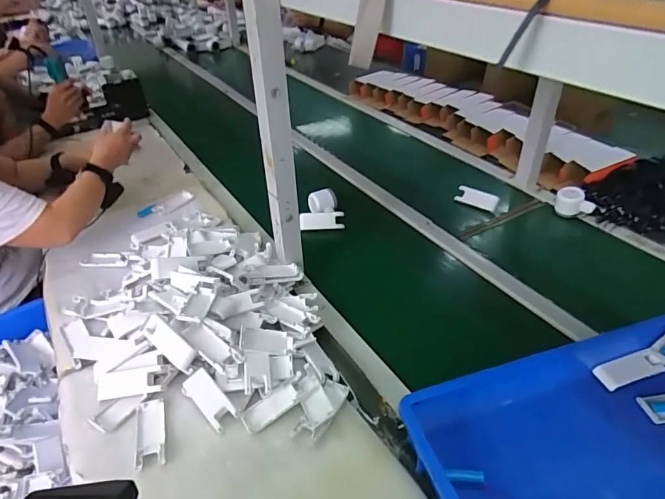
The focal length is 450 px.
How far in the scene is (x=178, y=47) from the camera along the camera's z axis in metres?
2.339

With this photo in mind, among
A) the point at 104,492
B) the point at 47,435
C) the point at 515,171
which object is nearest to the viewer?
the point at 104,492

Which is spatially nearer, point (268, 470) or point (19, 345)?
point (268, 470)

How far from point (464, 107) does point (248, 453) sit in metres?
1.354

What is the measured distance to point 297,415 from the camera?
2.080ft

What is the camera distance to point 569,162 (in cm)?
117.4

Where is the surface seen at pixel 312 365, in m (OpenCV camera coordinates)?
(-0.032, 0.181, 0.698)

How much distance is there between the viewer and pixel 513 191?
120.9cm

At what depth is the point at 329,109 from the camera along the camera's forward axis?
192.8 centimetres

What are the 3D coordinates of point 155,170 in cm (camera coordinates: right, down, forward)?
(-50.9, -22.7, 128.8)

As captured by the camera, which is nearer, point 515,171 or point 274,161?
point 274,161

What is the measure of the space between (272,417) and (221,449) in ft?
0.259

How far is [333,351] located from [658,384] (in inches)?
19.29

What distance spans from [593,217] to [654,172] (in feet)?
0.923

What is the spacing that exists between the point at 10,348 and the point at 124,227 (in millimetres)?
331

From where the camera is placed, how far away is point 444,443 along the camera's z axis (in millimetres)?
590

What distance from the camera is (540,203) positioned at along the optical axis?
44.45 inches

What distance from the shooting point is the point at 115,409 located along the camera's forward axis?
65.7cm

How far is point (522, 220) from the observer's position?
1.136 meters

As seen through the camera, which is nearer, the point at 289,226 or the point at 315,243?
the point at 289,226

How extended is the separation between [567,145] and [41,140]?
5.177 feet

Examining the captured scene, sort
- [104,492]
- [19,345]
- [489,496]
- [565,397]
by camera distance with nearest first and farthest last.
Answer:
[104,492] < [489,496] < [565,397] < [19,345]

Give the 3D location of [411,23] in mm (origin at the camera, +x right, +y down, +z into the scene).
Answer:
(74, -211, 419)
